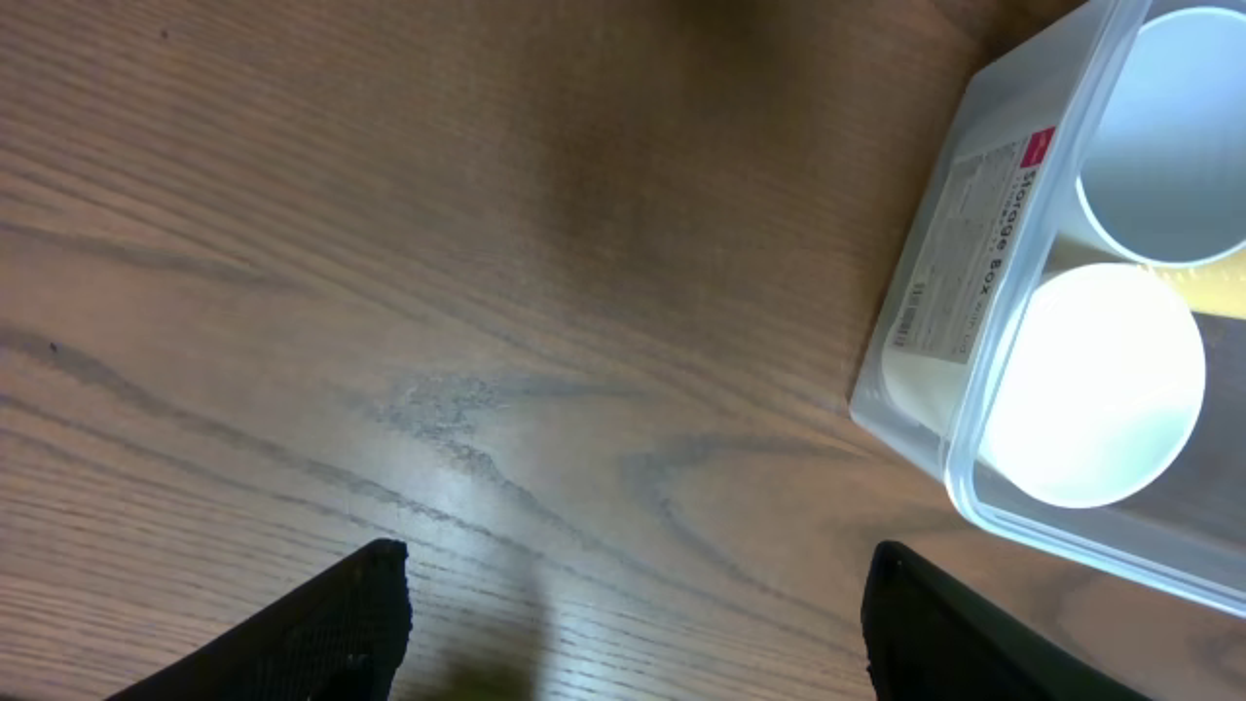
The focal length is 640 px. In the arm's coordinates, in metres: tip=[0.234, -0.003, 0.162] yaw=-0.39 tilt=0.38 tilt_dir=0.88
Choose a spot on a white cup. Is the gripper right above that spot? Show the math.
White cup: pixel (1097, 407)
Going straight down, the gripper lands at: (581, 396)
Error right in the picture ~ 0.160 m
Error up in the picture ~ 0.010 m
Picture right, in the arm's axes = (cos(yaw), sin(yaw)) = (cos(-0.39), sin(-0.39)) = (0.925, -0.380)
Picture up, in the arm's axes = (-sin(yaw), cos(yaw)) = (0.380, 0.925)
Move = error right * picture right + error up * picture up = 0.160 * (0.925, -0.380) + 0.010 * (0.380, 0.925) = (0.152, -0.052) m
Goal = tip + move = (0.234, -0.003) + (0.152, -0.052) = (0.386, -0.055) m
Distance to move = sqrt(0.152**2 + (-0.052)**2) = 0.161 m
Lined up (within 0.02 m)? 0.161 >= 0.02, so no
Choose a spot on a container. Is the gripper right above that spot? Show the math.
Container: pixel (1009, 145)
Going straight down, the gripper lands at: (581, 396)
Error right in the picture ~ 0.141 m
Error up in the picture ~ 0.096 m
Picture right, in the arm's axes = (cos(yaw), sin(yaw)) = (cos(-0.39), sin(-0.39)) = (0.925, -0.380)
Picture up, in the arm's axes = (-sin(yaw), cos(yaw)) = (0.380, 0.925)
Move = error right * picture right + error up * picture up = 0.141 * (0.925, -0.380) + 0.096 * (0.380, 0.925) = (0.167, 0.035) m
Goal = tip + move = (0.234, -0.003) + (0.167, 0.035) = (0.401, 0.032) m
Distance to move = sqrt(0.167**2 + 0.035**2) = 0.171 m
Lined up (within 0.02 m)? 0.171 >= 0.02, so no
